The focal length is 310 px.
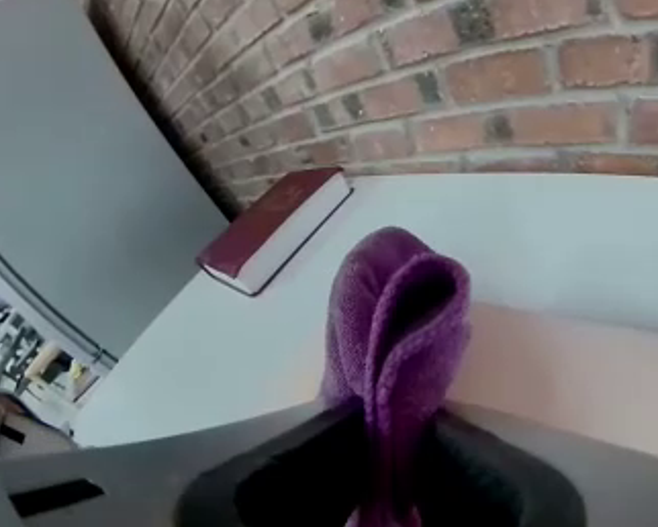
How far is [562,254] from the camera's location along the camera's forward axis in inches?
8.29

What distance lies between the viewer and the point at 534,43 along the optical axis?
0.204 meters

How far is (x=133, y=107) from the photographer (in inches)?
27.90

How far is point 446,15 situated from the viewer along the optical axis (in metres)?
0.238

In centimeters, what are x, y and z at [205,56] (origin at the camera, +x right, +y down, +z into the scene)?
(-25.7, -40.1, 52.9)

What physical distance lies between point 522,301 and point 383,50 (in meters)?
0.316

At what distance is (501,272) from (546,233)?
2.34 inches

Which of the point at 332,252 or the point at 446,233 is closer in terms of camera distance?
the point at 446,233

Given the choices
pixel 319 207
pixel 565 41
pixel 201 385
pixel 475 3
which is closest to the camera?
pixel 565 41

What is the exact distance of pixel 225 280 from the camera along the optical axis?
0.449 m

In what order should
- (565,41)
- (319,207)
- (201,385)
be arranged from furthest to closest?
(319,207)
(201,385)
(565,41)

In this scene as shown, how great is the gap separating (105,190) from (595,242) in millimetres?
956

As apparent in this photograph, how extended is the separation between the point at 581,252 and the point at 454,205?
154mm

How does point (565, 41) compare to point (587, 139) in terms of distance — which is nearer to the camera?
point (565, 41)

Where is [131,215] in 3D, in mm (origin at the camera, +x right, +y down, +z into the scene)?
(-522, -119, 760)

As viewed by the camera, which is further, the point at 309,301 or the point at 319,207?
the point at 319,207

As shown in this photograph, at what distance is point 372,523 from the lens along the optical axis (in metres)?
0.094

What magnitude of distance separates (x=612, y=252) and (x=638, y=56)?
176mm

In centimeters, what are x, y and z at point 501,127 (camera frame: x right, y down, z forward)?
(19.0, -15.3, 29.0)

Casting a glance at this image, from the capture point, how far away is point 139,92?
0.861 meters

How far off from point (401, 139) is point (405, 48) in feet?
0.423

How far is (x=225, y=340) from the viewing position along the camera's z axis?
37.5 centimetres

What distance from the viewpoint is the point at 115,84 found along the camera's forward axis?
2.183 ft
